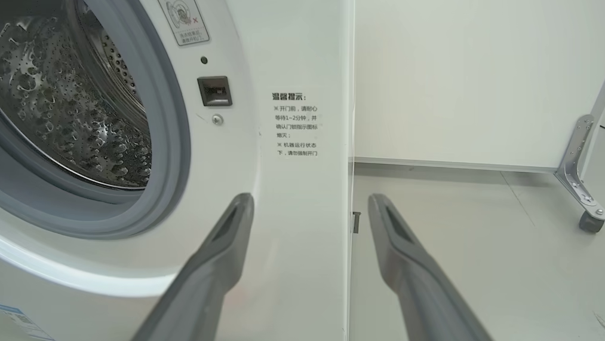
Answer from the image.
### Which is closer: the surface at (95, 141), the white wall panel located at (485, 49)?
surface at (95, 141)

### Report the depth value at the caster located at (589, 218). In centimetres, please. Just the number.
65

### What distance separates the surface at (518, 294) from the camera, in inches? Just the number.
22

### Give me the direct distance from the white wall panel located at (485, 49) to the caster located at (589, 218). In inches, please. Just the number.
18

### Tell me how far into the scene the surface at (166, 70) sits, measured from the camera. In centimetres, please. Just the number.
20

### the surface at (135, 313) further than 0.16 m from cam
yes

